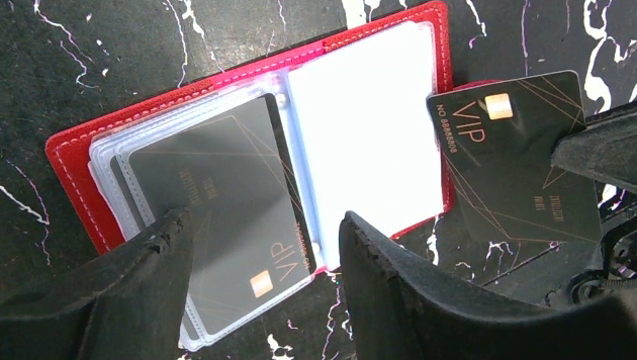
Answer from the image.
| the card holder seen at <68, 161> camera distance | 0.132 metres. |
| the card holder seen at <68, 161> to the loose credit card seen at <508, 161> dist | 0.171 metres. |
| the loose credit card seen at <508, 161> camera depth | 0.193 metres. |
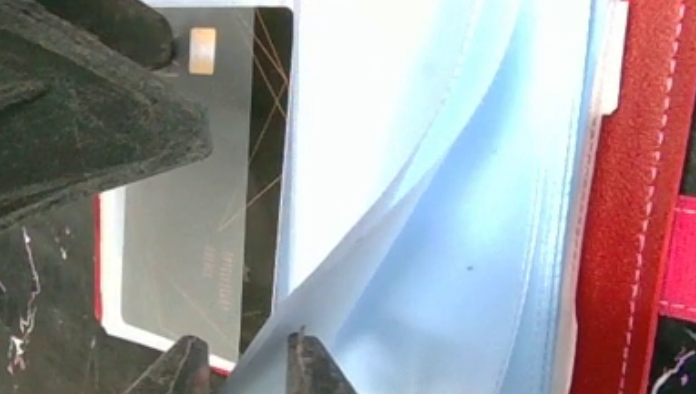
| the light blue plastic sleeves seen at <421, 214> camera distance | 0.158 metres. |
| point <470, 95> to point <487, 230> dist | 0.025 metres. |
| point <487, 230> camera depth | 0.151 metres. |
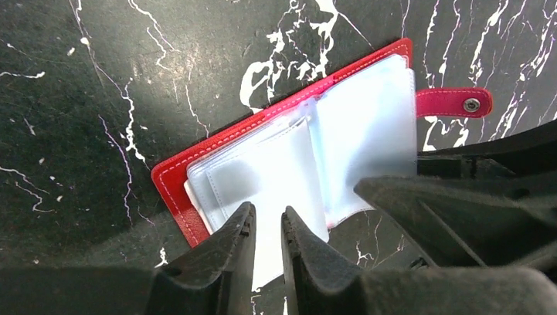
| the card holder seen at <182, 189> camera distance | 0.151 metres. |
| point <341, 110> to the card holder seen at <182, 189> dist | 0.090 metres. |
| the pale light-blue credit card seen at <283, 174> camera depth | 0.172 metres. |
